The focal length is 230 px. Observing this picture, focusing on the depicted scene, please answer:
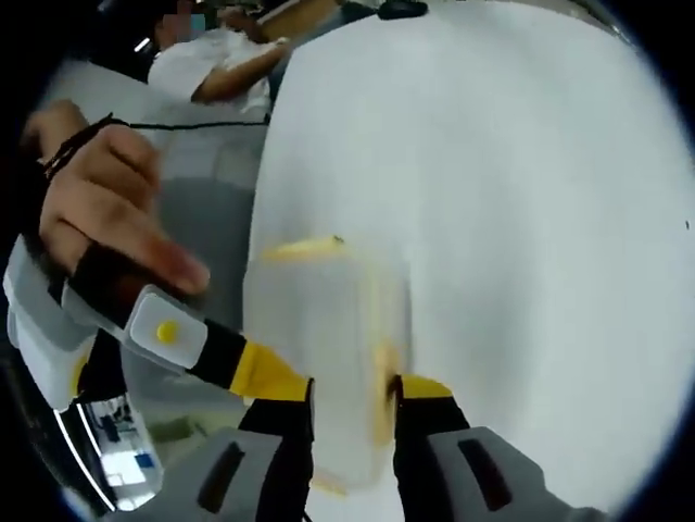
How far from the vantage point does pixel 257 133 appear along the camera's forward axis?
303 millimetres

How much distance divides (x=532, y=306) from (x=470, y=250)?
0.217 feet

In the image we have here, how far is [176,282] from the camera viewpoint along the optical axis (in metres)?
0.079

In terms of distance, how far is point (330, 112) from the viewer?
0.239 meters

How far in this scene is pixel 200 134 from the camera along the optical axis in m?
0.255

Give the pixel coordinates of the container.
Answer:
(326, 359)

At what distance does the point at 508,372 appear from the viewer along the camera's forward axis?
0.131 metres

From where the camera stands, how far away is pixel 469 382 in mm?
145

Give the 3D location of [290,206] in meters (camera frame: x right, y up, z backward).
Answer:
(-0.068, 0.070, -0.247)

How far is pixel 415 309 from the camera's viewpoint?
6.83 inches

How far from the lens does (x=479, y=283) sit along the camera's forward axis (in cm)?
15.2

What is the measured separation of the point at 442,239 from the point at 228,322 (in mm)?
283

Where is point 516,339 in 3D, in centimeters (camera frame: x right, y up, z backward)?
(12.2, -5.3, -13.3)

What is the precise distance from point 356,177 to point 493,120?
0.149 m

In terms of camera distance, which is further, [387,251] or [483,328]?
[387,251]

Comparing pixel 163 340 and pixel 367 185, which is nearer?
pixel 163 340

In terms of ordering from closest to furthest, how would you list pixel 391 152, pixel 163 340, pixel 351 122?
pixel 163 340 → pixel 391 152 → pixel 351 122

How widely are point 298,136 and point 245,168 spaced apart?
0.105 meters
